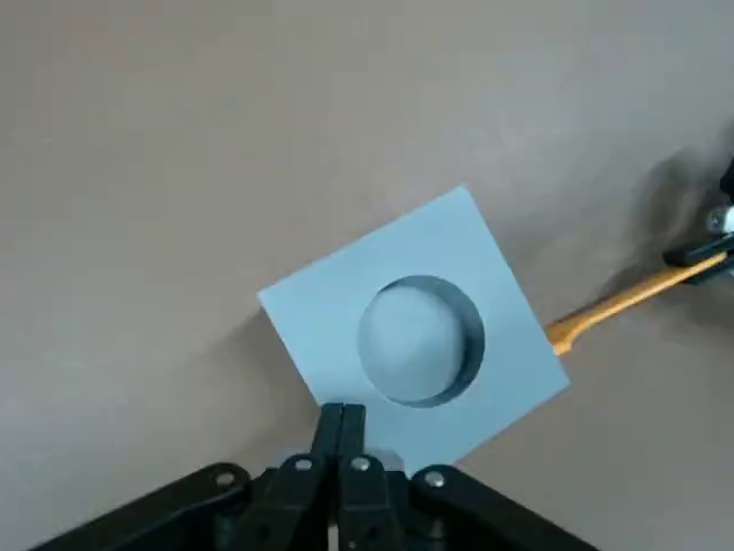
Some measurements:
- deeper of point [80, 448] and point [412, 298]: Point [80, 448]
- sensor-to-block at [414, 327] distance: 18 centimetres
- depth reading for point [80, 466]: 22 centimetres
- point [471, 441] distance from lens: 17 centimetres
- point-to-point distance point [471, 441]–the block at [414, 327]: 5 centimetres
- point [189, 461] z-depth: 23 centimetres
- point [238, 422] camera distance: 23 centimetres
